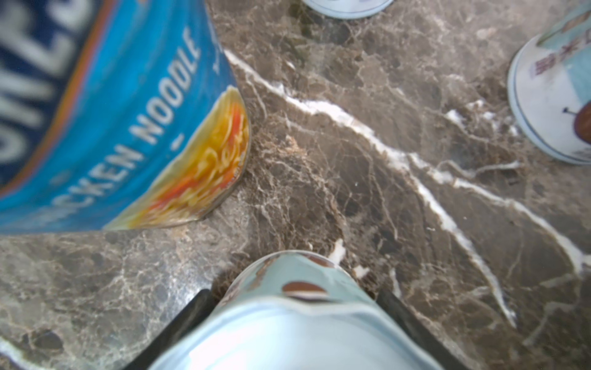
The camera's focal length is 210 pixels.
In camera coordinates, pixel <531, 286> has a depth of 102 mm.
The picture puts pixel <355, 26> at a depth of 121 mm.
Of pixel <416, 59> and pixel <249, 269>, the one sitting further away is pixel <416, 59>.
From where the picture was taken, pixel <390, 174> is about 109 mm away.
The distance between the camera and pixel <381, 201> comes out to 107 mm.
The z-distance from the camera to pixel <479, 200> is 108 mm.
